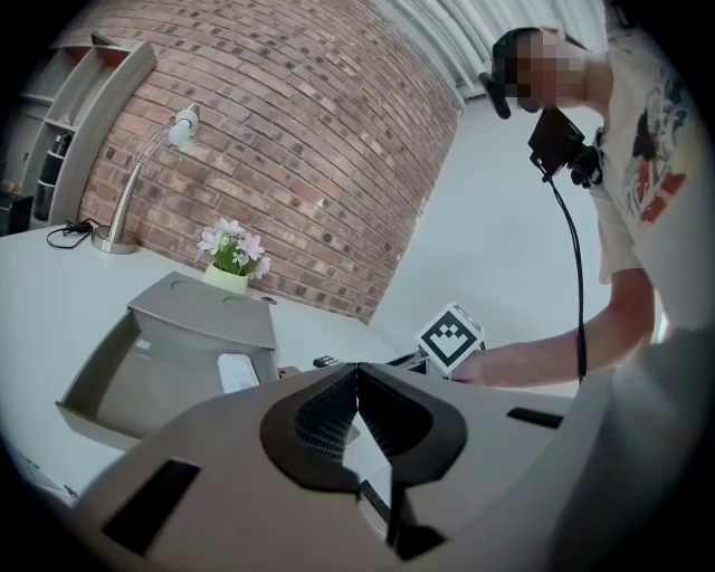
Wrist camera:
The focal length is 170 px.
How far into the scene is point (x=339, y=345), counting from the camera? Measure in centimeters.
about 48.8 cm
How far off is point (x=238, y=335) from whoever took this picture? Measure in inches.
about 9.0 in
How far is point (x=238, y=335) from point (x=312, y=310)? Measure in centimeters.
about 45.5 cm
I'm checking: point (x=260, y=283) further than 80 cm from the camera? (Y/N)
N
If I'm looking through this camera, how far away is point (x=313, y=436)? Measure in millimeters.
about 61 mm
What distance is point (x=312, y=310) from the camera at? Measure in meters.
about 0.683 m
